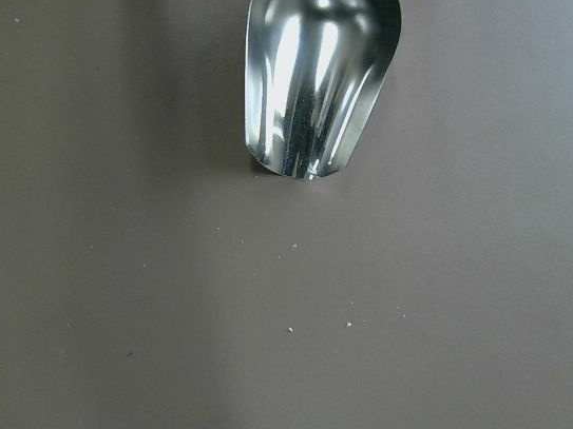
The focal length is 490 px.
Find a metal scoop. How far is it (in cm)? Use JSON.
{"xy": [324, 12], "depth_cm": 32.2}
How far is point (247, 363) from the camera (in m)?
0.32
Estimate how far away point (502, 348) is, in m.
0.34
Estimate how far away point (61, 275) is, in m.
0.32
